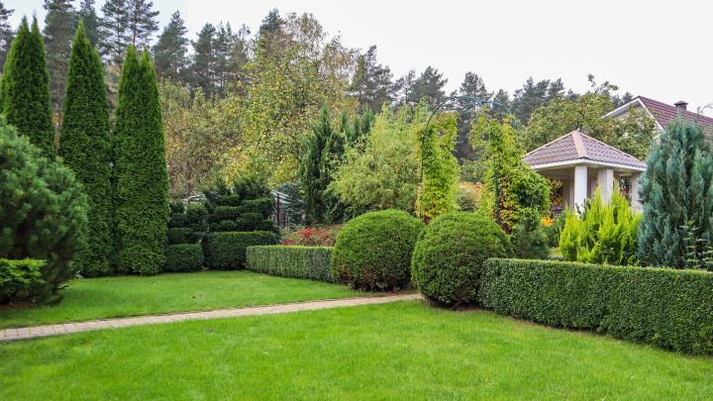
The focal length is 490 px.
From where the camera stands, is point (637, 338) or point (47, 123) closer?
point (637, 338)

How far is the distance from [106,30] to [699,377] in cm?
3651

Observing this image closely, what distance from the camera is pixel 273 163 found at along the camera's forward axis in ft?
69.3

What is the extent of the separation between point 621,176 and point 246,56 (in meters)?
25.3

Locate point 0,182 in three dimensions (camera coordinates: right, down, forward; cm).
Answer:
(-498, -25, 683)

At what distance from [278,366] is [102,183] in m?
10.8

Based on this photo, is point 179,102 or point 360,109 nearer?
point 179,102

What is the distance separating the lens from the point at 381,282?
30.5 feet

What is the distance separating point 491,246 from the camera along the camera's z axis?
7488 mm

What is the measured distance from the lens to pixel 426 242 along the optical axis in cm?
773

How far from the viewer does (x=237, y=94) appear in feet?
112

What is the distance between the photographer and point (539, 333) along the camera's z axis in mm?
5930

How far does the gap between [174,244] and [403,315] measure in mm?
9430

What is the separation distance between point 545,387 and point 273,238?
481 inches

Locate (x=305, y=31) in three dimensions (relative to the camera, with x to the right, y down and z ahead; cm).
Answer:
(-230, -762, 2200)

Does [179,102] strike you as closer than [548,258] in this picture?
No

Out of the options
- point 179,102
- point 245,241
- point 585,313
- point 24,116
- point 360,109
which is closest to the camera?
point 585,313

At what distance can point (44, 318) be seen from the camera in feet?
23.0

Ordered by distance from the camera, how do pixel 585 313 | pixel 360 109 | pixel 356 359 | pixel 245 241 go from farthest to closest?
pixel 360 109 > pixel 245 241 > pixel 585 313 > pixel 356 359

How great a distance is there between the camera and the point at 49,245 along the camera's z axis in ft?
24.9

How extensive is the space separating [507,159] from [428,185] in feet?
5.67

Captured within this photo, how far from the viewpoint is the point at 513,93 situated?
55.3 meters

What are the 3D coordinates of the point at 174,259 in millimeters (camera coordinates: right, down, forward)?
(-5253, 1718, 14125)
